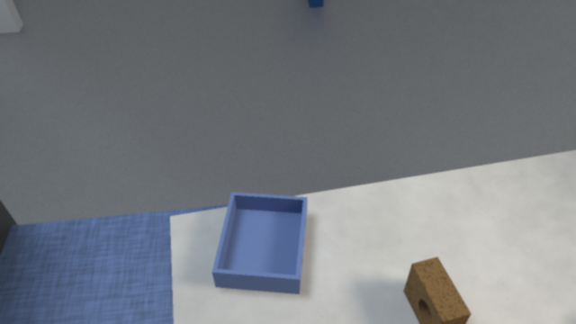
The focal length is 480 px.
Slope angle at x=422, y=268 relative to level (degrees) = 0
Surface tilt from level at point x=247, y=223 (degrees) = 0
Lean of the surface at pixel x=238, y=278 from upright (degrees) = 2
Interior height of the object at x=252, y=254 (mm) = 32
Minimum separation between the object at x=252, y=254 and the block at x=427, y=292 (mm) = 132
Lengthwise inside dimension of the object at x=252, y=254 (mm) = 121
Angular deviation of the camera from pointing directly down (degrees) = 44
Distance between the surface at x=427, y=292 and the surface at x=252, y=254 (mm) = 235
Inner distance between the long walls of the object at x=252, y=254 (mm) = 99
